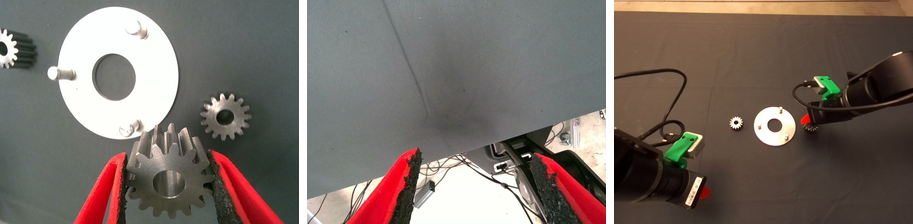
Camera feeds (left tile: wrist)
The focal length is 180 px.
Could you estimate how far the gear at x=168, y=179 is from the camera? approximately 9.4 cm
Depth estimate for the spot at pixel x=224, y=35, please. approximately 16.4 cm
Check: the spot at pixel x=285, y=87 nearer than 9 cm to camera? no
Between the spot at pixel x=266, y=150 and the gear at x=168, y=179, how far is it? approximately 13.2 cm
